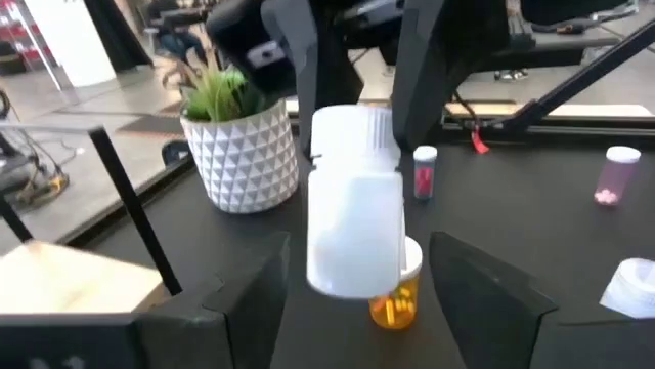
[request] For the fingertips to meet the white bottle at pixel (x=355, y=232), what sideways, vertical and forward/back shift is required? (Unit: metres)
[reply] Move 0.002 metres left, 0.005 metres up and 0.001 metres back.
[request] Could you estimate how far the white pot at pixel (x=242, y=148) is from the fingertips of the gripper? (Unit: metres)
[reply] Close to 0.300 metres.
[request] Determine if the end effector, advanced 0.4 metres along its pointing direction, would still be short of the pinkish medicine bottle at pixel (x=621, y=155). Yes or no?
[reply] no
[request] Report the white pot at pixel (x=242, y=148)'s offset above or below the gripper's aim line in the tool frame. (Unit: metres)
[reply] The up/down offset of the white pot at pixel (x=242, y=148) from the tool axis, in the tool frame, is 0.032 metres down.
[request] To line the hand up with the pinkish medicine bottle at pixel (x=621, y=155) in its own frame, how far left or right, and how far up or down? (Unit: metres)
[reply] The in-plane displacement from the gripper axis to the pinkish medicine bottle at pixel (x=621, y=155) amounts to 0.290 metres right and 0.029 metres down.
